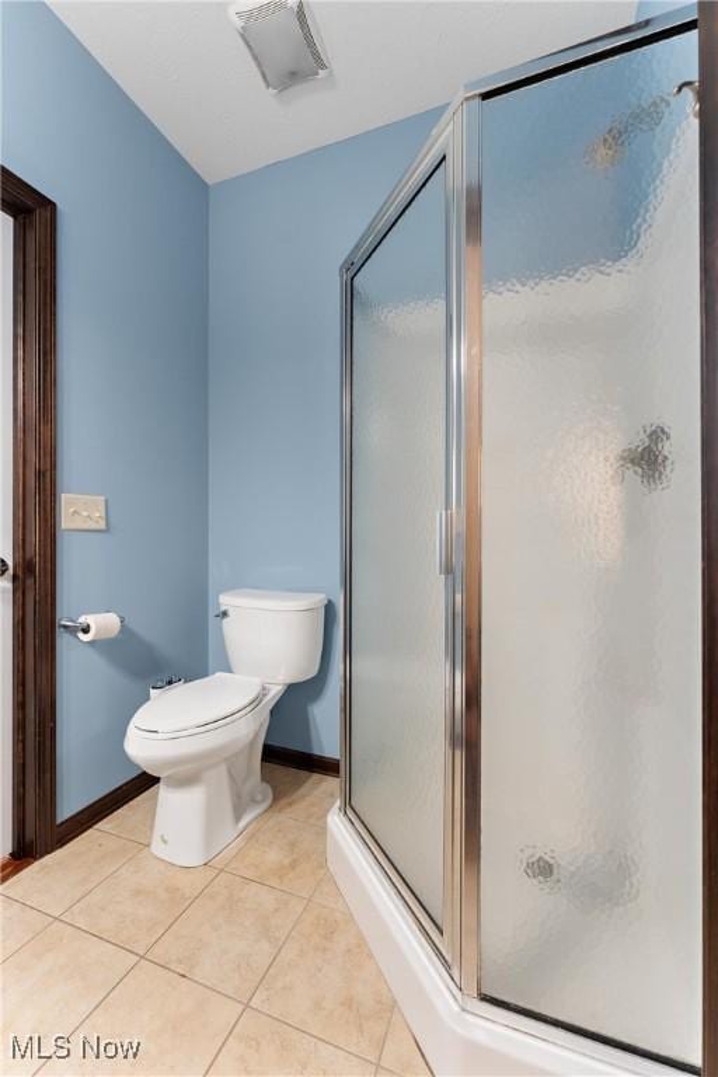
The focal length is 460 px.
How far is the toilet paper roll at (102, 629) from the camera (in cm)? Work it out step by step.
Opposite edges: (76, 632), (122, 625)
Real size ≈ 14.4 cm
Size in the image = √((122 - 76)² + (632 - 625)²) = 47 px
Depth = focal length × real size / size in the image = 460 × 14.4 / 47 = 140.9 cm
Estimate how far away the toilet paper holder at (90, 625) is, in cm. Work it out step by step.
Opposite edges: (59, 629), (123, 619)
Real size ≈ 19.7 cm
Size in the image = √((123 - 59)² + (629 - 619)²) = 65 px
Depth = focal length × real size / size in the image = 460 × 19.7 / 65 = 139.4 cm
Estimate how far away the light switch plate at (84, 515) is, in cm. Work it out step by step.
Opposite edges: (60, 513), (107, 513)
Real size ≈ 15.0 cm
Size in the image = 107 - 60 = 47 px
Depth = focal length × real size / size in the image = 460 × 15.0 / 47 = 146.8 cm
